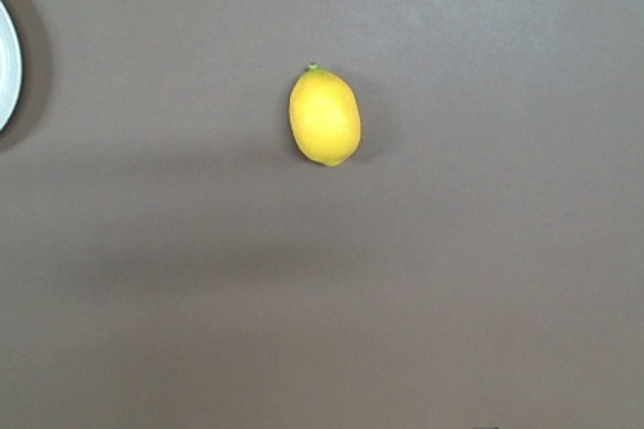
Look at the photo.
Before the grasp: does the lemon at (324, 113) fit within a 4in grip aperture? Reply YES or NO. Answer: YES
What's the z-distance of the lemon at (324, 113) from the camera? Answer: That's 51.4cm.
